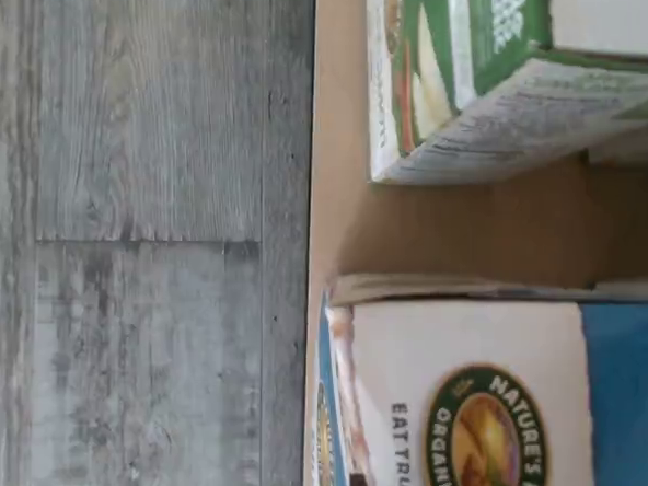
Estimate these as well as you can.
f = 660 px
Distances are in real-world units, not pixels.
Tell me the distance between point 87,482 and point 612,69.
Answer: About 37.0 cm
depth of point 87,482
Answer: About 39.3 cm
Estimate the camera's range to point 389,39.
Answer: About 25.9 cm
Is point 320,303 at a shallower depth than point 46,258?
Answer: Yes
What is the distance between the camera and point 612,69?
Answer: About 13.4 cm
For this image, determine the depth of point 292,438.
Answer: About 40.1 cm
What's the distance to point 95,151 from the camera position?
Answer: About 40.3 cm
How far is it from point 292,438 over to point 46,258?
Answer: About 18.2 cm
